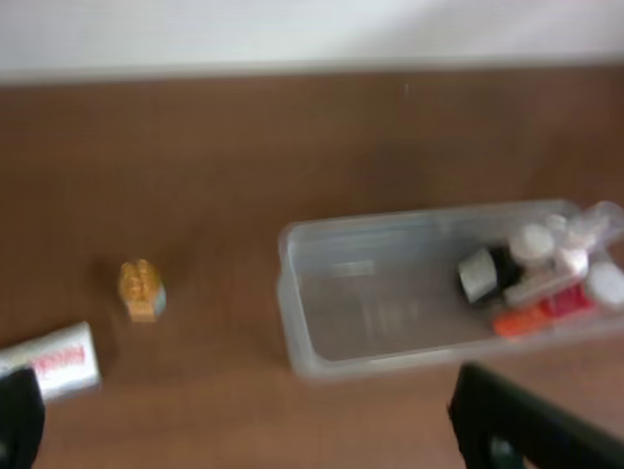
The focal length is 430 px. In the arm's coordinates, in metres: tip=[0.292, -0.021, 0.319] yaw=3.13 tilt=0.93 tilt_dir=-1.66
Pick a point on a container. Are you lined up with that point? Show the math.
Container: pixel (378, 316)
Spot straight below the gripper: (211, 437)
Gap right in the image ≈ 0.174 m
Gap up in the image ≈ 0.119 m
Image right, in the arm's axes = (cos(yaw), sin(yaw)) = (cos(3.13), sin(3.13)) = (-1.000, 0.012)
Image up, in the arm's axes = (-sin(yaw), cos(yaw)) = (-0.012, -1.000)
Move = gap right * image right + gap up * image up = 0.174 * (-1.000, 0.012) + 0.119 * (-0.012, -1.000) = (-0.175, -0.117) m
Goal = tip + move = (0.292, -0.021) + (-0.175, -0.117) = (0.117, -0.138) m
Length of the move = sqrt((-0.175)^2 + (-0.117)^2) = 0.211 m
Lined up (within 0.02 m)? 0.211 >= 0.02, so no
